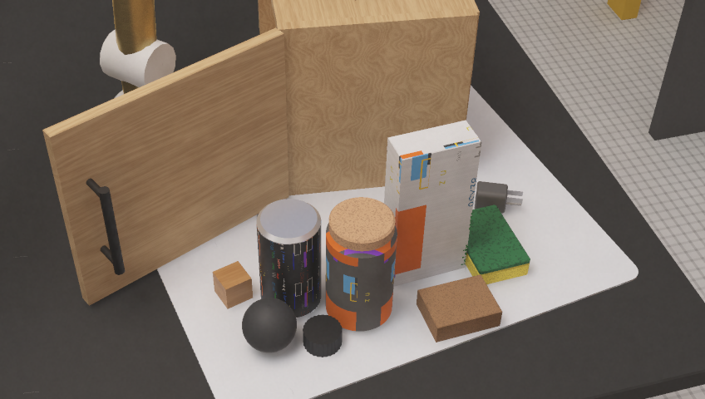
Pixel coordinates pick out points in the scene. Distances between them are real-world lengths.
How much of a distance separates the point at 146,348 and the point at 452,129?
39.2cm

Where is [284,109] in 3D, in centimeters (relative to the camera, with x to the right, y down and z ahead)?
(-7.6, -10.1, 114.6)

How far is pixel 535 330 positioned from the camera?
1.100 m

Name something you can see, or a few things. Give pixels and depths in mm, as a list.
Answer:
- cap (322, 336): 1059 mm
- box (458, 307): 1085 mm

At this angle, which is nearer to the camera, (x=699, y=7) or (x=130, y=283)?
(x=130, y=283)

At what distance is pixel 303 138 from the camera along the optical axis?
1188mm

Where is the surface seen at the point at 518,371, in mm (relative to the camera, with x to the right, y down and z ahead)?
(172, 178, 1059)

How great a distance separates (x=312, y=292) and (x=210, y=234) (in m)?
0.164

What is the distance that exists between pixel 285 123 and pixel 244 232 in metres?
0.140

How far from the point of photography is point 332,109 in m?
1.166

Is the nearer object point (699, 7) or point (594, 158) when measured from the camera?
point (594, 158)

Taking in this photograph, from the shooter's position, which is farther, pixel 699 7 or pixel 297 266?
pixel 699 7

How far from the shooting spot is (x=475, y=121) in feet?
4.459

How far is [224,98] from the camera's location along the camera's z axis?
1.073 m

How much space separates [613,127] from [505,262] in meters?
1.754

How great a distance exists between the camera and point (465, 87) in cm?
117.6

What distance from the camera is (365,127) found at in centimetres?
119.2

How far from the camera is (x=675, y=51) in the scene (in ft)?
8.408
